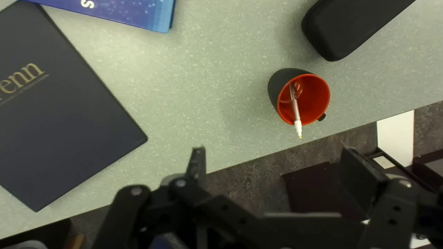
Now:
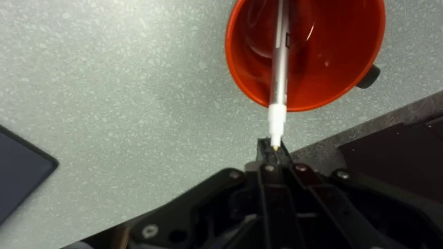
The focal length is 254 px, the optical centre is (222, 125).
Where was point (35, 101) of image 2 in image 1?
[155, 101]
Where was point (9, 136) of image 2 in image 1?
[130, 118]
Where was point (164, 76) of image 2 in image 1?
[228, 101]
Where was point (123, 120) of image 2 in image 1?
[197, 120]
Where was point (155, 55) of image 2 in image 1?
[228, 90]
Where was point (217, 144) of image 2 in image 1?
[242, 141]
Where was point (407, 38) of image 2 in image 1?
[336, 103]
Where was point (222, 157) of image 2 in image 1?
[241, 149]
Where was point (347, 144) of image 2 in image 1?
[289, 173]
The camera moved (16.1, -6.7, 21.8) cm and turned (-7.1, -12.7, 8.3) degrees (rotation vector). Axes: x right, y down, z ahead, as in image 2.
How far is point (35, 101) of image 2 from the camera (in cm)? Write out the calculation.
In image 1: (155, 101)
Lens distortion: small
Corrected for the turn = (155, 101) rotated by (7.1, 12.7, -8.3) degrees = (207, 76)
Parallax in x = 207 - 35 = 172 px
Pixels from centre = 207 - 222 = -15 px
Depth = (focal length * move right - pixels from centre * move ahead) / parallax = (254 * 16.1 - (-15) * 21.8) / 172 = (4089.4 - (-327)) / 172 = 4416.4 / 172 = 25.7 cm
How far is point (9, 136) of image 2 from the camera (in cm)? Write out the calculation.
In image 1: (130, 118)
Lens distortion: small
Corrected for the turn = (130, 118) rotated by (7.1, 12.7, -8.3) degrees = (187, 96)
Parallax in x = 187 - 9 = 178 px
Pixels from centre = 187 - 222 = -35 px
Depth = (focal length * move right - pixels from centre * move ahead) / parallax = (254 * 16.1 - (-35) * 21.8) / 178 = (4089.4 - (-763)) / 178 = 4852.4 / 178 = 27.3 cm
